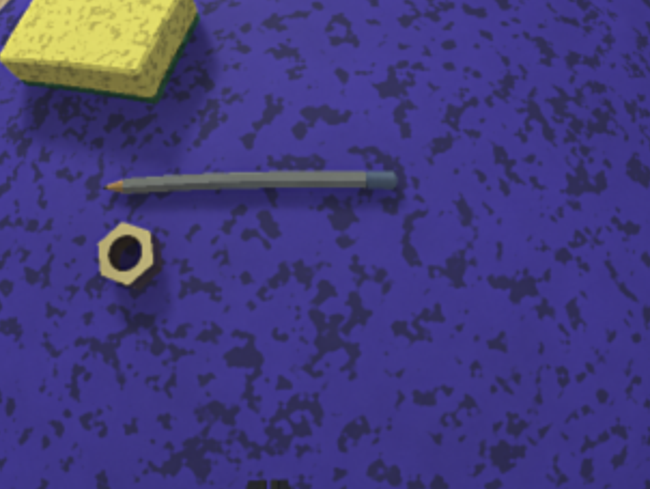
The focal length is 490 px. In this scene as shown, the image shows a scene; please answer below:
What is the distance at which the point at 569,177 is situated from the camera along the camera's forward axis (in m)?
0.23

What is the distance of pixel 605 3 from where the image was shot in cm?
26.3

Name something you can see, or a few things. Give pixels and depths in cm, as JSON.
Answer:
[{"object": "pencil", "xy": [255, 182], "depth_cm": 22.0}, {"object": "sponge", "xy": [104, 37], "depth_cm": 21.8}, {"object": "nut", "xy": [117, 248], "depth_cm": 21.4}]

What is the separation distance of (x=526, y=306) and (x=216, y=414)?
0.482 feet

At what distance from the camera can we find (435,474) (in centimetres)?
19.3

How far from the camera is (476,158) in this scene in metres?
0.23

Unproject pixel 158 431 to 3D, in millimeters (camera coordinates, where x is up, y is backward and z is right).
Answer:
(-82, -198, -73)

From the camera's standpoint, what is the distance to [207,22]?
25.5 centimetres

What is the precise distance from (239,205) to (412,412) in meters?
0.12

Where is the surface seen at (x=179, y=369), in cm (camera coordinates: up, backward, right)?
(-5.5, -20.5, -6.4)

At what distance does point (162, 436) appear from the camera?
197mm

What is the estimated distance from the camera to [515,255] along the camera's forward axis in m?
0.22

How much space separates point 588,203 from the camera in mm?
226
